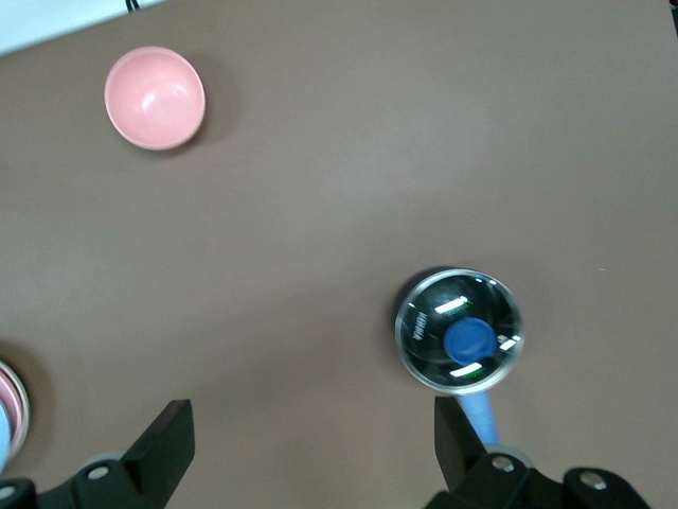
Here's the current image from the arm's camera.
i need the depth for the spot at pixel (264, 371)
[centimeters] Digits only.
64.6
Checking: how far is the spot at pixel (297, 225) from the spot at pixel (618, 197)? [centimeters] Digits only.
49.2
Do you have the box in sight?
No.
From the lidded black saucepan at (460, 335), how far is the spot at pixel (52, 334)? [centimeters] Digits only. If something is missing from the image, reply "can't see it".
61.9
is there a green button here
No.
